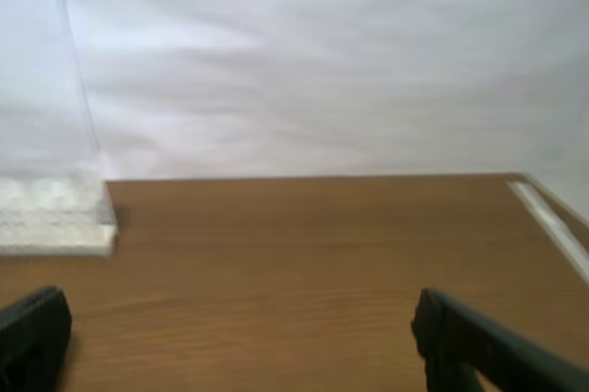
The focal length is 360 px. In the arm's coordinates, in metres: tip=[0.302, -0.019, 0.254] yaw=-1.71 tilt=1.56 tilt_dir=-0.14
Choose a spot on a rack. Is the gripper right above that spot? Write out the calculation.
Rack: pixel (32, 216)
Where the gripper would land: below the image
Error right in the image ≈ -0.276 m
Error up in the image ≈ 0.265 m
Image right, in the arm's axes = (cos(yaw), sin(yaw)) = (cos(-1.71), sin(-1.71)) = (-0.139, -0.990)
Image up, in the arm's axes = (-sin(yaw), cos(yaw)) = (0.990, -0.139)
Move = error right × image right + error up × image up = -0.276 × (-0.139, -0.990) + 0.265 × (0.990, -0.139) = (0.301, 0.236) m
Target = tip + move = (0.302, -0.019) + (0.301, 0.236) = (0.603, 0.217) m
Distance to move = √(0.301² + 0.236²) = 0.382 m
Lined up (within 0.02 m)? 0.382 ≥ 0.02, so no
